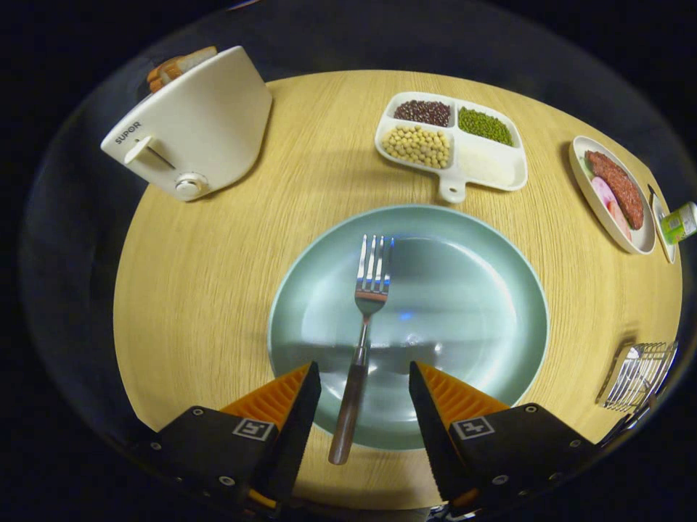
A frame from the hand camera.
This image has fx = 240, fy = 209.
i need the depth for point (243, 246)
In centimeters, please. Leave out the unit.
22.2
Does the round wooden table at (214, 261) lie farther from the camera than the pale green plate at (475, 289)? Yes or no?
yes
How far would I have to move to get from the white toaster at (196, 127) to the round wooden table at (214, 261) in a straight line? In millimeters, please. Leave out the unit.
157
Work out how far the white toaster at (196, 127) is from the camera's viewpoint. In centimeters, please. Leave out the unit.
13.7
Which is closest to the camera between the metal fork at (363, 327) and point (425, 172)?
metal fork at (363, 327)
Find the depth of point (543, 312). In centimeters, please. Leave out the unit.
12.9
